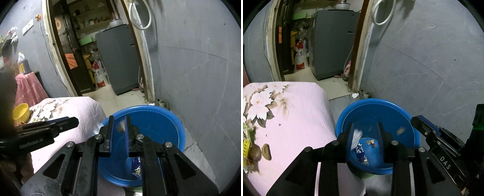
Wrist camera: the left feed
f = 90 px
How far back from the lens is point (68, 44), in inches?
47.5 inches
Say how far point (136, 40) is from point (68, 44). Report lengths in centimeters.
118.5 centimeters
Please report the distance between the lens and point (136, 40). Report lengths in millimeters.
673 millimeters
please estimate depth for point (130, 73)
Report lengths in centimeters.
114.2 centimeters
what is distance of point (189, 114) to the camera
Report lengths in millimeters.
496 millimeters
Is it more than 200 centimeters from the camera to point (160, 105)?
no
